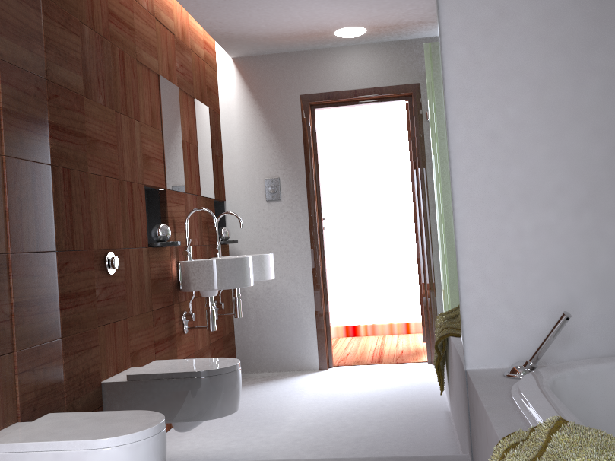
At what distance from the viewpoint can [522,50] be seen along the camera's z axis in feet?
7.47

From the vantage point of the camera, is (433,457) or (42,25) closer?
(433,457)

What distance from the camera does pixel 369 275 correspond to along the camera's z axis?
91.5 inches

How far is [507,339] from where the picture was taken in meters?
2.28

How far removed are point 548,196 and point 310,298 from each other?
88 cm

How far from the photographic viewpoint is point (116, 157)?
2.45 m

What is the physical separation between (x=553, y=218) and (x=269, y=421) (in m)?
1.20

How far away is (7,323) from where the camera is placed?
2163mm

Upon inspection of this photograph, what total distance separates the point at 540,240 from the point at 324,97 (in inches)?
34.8

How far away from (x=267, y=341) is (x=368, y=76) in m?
0.99

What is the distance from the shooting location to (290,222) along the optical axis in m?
2.36

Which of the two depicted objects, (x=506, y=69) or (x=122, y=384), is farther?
(x=122, y=384)

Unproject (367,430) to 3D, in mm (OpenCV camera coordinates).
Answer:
(206, 688, 2319)

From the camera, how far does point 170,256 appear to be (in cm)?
242

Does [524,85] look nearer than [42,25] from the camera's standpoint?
Yes

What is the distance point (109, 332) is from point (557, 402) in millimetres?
1555

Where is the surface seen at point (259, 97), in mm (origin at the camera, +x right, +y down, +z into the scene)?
(-169, -469, 2382)

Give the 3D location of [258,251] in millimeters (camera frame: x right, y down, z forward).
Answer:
(-171, 74, 2378)

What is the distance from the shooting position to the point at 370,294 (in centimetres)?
232

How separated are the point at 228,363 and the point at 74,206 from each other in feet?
2.64

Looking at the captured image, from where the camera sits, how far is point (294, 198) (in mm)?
2362
